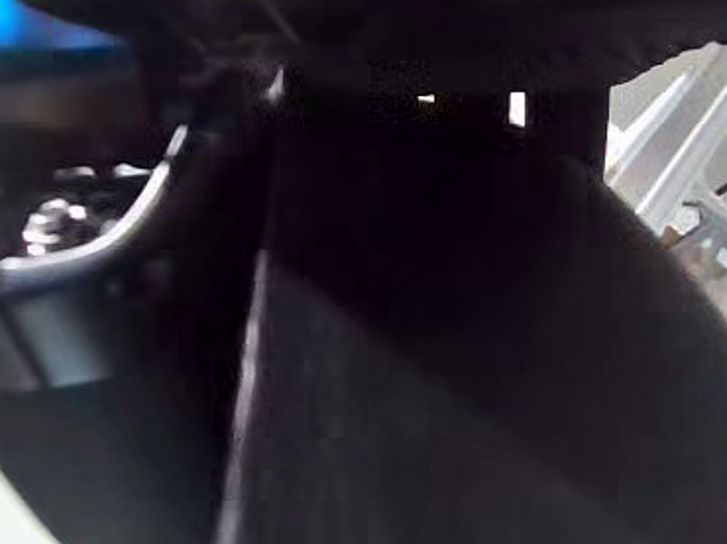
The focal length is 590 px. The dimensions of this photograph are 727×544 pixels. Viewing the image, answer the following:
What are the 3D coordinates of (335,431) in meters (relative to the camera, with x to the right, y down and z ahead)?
(-0.002, 0.014, 0.053)

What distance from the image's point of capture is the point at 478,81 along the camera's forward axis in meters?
0.063

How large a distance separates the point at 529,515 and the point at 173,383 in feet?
0.108

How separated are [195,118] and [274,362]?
0.025 meters

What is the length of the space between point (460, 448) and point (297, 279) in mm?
23

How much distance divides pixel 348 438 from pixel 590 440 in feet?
0.070

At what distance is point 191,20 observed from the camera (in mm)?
54

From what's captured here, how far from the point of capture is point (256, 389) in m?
0.055

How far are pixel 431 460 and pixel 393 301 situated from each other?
0.016m

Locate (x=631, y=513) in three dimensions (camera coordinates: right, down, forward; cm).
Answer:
(2.2, 2.0, 5.0)

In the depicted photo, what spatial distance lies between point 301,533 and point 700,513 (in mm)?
33

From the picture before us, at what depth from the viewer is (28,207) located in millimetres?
57

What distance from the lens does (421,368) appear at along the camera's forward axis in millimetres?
56

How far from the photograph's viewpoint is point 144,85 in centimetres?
5.7

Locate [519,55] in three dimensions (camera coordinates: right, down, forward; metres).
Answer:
(0.017, -0.023, 0.061)

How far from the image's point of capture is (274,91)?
0.217ft

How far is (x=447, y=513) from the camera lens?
49 mm

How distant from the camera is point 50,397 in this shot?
0.053 meters
